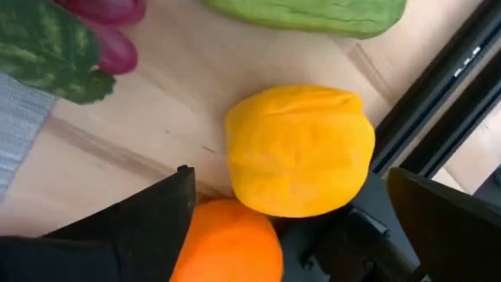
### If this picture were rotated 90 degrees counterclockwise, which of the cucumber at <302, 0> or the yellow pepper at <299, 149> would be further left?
the cucumber

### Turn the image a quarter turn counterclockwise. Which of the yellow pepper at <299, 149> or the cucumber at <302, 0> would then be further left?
the cucumber

